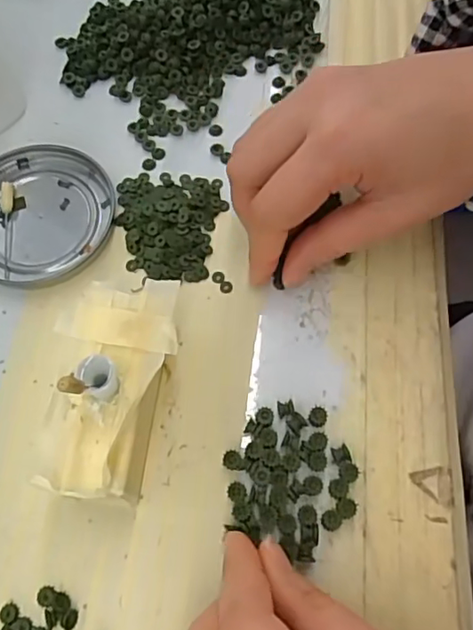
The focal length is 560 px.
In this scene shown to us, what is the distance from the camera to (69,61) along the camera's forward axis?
316mm

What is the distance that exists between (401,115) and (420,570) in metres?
0.169

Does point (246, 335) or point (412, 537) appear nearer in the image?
point (412, 537)

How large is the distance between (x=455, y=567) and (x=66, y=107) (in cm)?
29.0

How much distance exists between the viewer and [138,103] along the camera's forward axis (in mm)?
306

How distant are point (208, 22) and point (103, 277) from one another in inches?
6.38

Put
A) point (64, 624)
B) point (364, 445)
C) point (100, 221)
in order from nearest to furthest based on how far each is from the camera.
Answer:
point (64, 624)
point (364, 445)
point (100, 221)

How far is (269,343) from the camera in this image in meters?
0.255

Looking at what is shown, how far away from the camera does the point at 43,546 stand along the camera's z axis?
224mm

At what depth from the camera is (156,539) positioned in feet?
0.738

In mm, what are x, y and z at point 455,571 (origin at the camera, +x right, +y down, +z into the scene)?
(82, 97, 222)

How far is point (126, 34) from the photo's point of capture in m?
0.312

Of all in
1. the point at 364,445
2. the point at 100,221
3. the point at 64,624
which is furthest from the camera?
the point at 100,221

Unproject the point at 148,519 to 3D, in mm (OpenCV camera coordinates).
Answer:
(-36, 82, 227)

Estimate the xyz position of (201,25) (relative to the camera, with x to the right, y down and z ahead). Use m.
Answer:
(-0.021, -0.165, 0.313)

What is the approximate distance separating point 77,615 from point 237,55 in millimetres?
288

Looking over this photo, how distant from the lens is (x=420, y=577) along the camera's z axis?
0.221 metres

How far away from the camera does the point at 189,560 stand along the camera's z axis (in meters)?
0.222

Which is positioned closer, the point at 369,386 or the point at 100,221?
the point at 369,386

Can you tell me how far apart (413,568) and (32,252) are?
0.710ft

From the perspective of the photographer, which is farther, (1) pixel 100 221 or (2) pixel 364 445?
(1) pixel 100 221

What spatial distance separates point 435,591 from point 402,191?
0.496ft

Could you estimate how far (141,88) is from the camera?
1.017 ft
